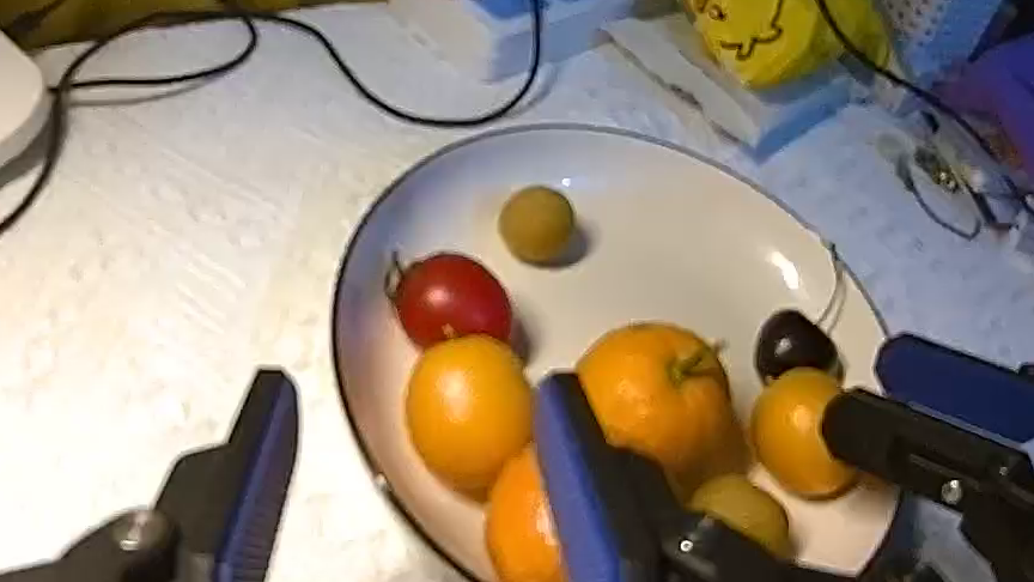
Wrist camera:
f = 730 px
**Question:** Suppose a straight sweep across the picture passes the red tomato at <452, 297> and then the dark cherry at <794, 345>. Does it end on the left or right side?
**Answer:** Right

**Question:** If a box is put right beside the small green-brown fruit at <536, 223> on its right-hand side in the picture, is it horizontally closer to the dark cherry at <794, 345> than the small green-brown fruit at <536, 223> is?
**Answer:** Yes

